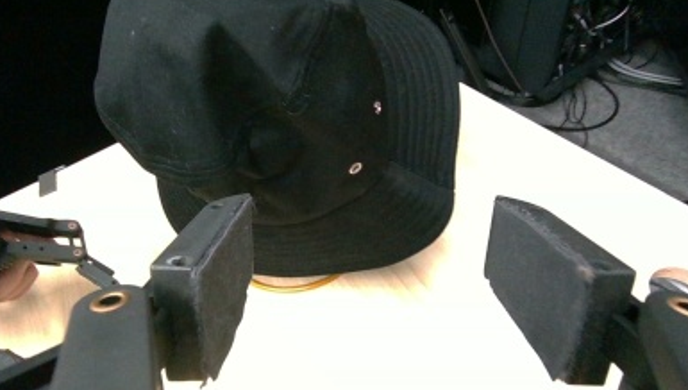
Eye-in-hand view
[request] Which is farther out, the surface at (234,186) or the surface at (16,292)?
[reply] surface at (16,292)
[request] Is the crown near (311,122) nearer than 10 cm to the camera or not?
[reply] no
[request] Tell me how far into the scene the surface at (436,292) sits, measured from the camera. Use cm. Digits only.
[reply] 33.5
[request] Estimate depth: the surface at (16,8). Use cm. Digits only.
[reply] 83.5
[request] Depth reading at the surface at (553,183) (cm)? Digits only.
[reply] 39.2
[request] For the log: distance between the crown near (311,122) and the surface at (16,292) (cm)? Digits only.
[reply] 31.6
